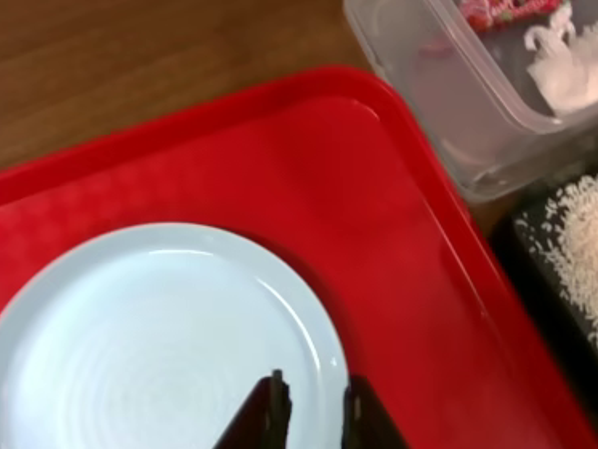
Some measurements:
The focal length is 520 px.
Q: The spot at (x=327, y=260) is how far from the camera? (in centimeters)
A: The depth is 31 centimeters.
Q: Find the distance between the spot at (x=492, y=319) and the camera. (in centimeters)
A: Its depth is about 31 centimeters.
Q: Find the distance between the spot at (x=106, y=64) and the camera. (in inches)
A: It's 13 inches away.
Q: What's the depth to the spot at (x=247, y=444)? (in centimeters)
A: Around 7 centimeters.
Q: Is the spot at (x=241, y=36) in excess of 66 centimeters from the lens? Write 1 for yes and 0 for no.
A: 0
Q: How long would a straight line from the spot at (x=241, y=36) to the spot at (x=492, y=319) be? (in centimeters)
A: Roughly 25 centimeters in a straight line.
